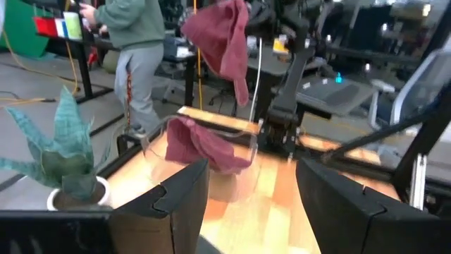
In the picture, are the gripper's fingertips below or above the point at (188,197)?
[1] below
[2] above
[2]
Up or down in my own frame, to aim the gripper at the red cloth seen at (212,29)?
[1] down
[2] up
[2]
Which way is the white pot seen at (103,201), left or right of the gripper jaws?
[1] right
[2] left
[2]
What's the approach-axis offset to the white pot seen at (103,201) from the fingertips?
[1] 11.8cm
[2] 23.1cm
[2]
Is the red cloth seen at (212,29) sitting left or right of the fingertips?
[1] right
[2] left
[2]
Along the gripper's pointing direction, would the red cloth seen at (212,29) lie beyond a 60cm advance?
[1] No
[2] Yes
[1]
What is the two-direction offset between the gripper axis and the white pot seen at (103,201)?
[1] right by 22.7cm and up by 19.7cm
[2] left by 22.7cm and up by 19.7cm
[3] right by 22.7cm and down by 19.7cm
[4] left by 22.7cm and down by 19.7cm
[4]
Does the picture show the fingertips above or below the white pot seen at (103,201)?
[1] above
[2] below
[1]
